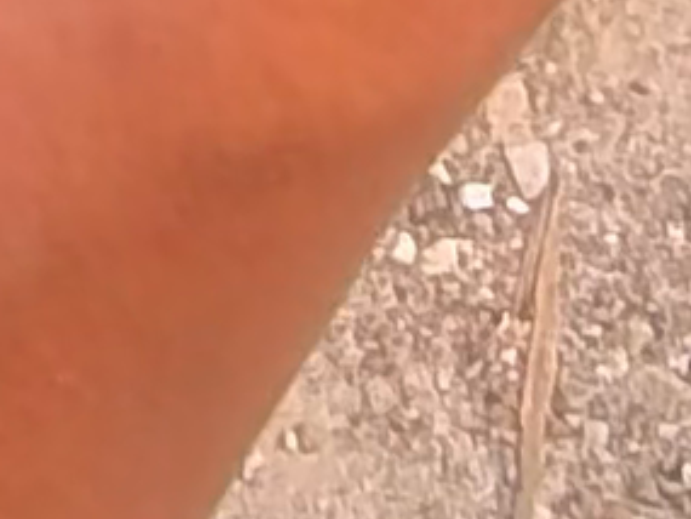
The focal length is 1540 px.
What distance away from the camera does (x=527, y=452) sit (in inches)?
22.25

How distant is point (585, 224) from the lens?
0.607m

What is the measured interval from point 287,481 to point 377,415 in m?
0.042

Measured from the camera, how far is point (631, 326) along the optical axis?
0.584 metres

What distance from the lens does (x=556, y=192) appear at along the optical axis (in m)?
0.615

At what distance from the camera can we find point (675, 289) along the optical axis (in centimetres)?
58.9

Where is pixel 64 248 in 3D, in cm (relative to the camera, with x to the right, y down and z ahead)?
(-2.2, -0.1, 12.5)

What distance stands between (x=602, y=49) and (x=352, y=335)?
16.2cm

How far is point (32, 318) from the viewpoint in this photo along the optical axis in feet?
0.421

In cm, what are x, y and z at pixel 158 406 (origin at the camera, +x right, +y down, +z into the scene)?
(-1.7, 1.4, 14.4)

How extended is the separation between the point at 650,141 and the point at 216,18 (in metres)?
0.524

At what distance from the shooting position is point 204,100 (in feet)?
0.383

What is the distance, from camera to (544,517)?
0.555 metres

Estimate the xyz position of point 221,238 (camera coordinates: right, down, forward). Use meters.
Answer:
(-0.010, -0.002, 0.126)

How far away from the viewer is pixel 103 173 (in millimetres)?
121

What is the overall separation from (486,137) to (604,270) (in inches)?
2.97

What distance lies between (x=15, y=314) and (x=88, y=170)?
0.015 metres
